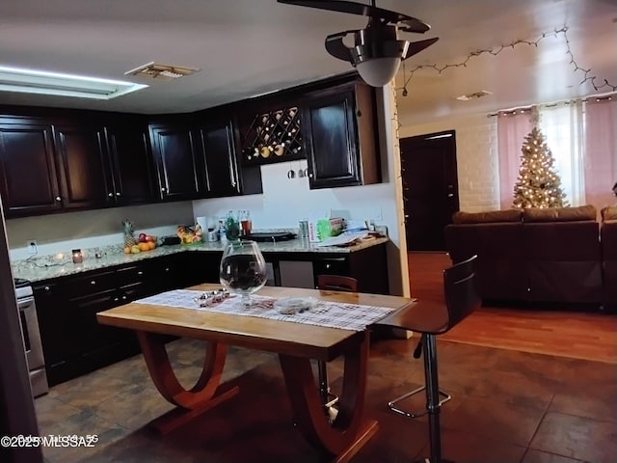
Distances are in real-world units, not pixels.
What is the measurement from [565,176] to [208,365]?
6.21 metres

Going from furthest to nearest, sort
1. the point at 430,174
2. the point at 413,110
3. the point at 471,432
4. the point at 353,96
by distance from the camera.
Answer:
1. the point at 430,174
2. the point at 413,110
3. the point at 353,96
4. the point at 471,432

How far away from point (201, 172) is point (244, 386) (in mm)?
2526

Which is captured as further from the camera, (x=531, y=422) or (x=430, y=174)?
(x=430, y=174)

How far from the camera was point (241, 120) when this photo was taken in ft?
15.2

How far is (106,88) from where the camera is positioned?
380 cm

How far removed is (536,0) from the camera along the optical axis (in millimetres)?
2553

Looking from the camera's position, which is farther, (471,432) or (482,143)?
(482,143)

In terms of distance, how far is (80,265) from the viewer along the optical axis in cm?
405

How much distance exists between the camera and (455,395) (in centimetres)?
295

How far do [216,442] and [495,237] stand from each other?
130 inches

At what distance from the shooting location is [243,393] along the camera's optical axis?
10.6 feet

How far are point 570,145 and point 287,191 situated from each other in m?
4.74

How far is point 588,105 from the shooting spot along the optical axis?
6.75 m

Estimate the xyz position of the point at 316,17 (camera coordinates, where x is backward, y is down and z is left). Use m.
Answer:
(-2.53, -1.16, -0.04)

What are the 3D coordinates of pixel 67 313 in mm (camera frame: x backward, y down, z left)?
(-3764, 659, 1954)

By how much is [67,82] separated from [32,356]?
2.07 meters

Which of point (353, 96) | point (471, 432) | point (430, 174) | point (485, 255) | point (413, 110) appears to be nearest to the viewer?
point (471, 432)

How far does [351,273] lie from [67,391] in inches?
92.6

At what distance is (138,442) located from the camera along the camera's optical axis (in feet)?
8.82

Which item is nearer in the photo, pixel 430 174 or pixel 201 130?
pixel 201 130

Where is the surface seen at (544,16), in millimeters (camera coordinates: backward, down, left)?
(-2848, -1313, -1443)

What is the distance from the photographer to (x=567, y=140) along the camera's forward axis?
6.95 meters
